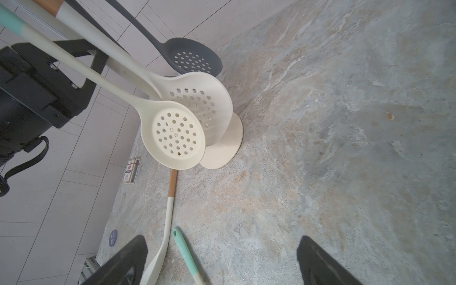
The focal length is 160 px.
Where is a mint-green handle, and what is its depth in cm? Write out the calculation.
Pixel: (178, 236)
Opposite edges: (174, 228), (194, 273)
Span in pixels = sqrt((194 - 174)^2 + (273 - 228)^2) = 49 px
Physical span: about 10.2 cm
Depth = focal length * physical span / span in pixels = 160 * 10.2 / 49 = 33.3 cm
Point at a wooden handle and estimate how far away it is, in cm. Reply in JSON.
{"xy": [173, 176], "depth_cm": 43.5}
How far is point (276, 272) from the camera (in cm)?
23.3
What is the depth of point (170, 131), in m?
0.25
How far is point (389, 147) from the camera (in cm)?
20.1
